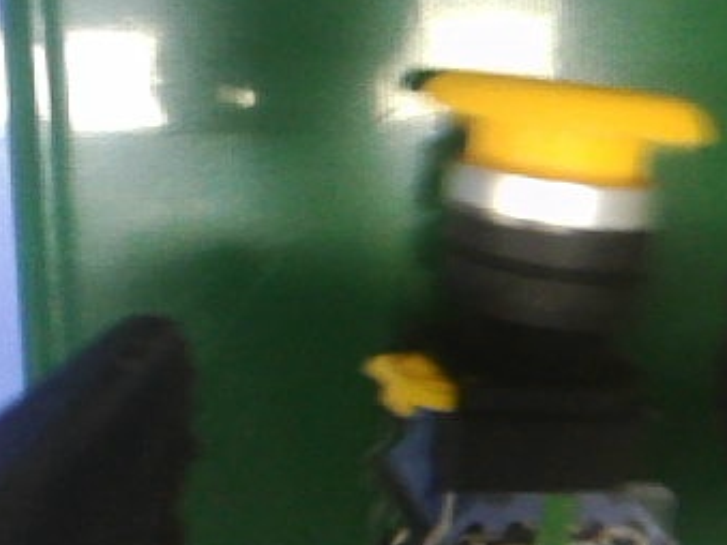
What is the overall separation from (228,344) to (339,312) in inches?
0.63

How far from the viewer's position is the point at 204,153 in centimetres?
14.7

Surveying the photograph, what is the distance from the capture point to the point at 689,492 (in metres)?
0.16

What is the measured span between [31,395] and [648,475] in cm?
9.4

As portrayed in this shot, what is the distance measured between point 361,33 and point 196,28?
22 mm

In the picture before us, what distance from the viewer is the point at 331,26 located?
0.14 m

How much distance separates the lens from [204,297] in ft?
0.50

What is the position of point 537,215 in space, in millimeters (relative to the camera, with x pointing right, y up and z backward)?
(21, 7, -129)

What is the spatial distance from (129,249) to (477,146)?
0.05 meters

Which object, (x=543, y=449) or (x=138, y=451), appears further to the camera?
(x=543, y=449)

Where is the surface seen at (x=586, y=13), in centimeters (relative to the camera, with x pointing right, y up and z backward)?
(3.1, 3.6, -14.4)

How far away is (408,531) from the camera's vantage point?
0.14 m

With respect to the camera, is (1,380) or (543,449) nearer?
(543,449)

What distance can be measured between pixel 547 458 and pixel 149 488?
0.172 ft

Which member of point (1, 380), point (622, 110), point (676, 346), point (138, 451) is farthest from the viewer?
point (1, 380)

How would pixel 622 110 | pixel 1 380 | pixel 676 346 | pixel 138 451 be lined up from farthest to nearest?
pixel 1 380, pixel 676 346, pixel 622 110, pixel 138 451

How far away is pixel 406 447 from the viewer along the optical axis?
143 mm

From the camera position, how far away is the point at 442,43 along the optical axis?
0.14 m

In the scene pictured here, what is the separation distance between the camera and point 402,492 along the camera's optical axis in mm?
144

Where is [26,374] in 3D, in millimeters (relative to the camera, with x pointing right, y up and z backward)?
(-47, -14, -157)

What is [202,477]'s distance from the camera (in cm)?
15.6

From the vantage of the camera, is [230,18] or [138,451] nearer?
[138,451]

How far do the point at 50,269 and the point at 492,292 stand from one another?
2.41 inches
